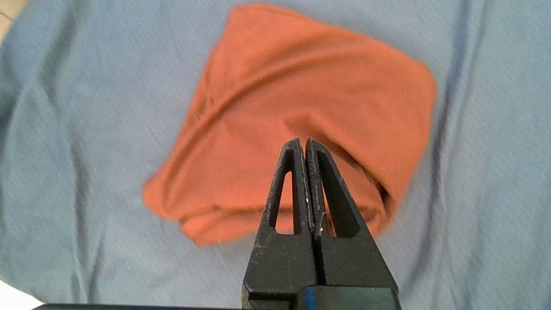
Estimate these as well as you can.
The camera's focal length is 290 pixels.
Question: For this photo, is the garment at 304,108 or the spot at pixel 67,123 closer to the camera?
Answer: The garment at 304,108 is closer.

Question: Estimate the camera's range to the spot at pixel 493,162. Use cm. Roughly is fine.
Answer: Estimated at 29 cm.

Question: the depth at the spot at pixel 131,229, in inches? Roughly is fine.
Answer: 14 in or so.

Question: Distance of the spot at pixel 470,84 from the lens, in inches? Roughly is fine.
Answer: It's about 12 in away.

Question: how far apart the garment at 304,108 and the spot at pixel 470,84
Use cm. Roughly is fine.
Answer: Just about 19 cm.

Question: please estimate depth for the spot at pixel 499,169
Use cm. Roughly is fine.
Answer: About 29 cm.

